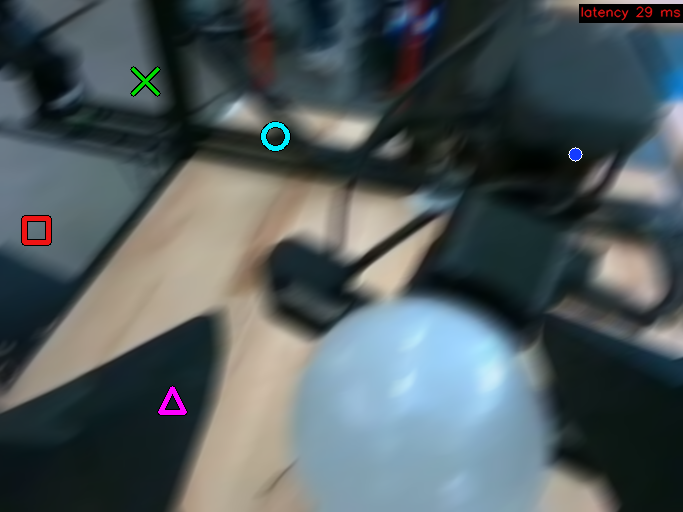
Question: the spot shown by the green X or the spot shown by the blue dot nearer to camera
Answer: The spot shown by the blue dot.

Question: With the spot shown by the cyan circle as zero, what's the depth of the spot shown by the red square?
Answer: Approximately 94.2 cm.

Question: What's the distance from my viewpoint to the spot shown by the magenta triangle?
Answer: Approximately 8.4 cm.

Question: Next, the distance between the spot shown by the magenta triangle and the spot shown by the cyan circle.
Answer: Approximately 71.8 cm.

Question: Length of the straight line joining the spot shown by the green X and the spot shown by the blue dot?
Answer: Approximately 269.9 cm.

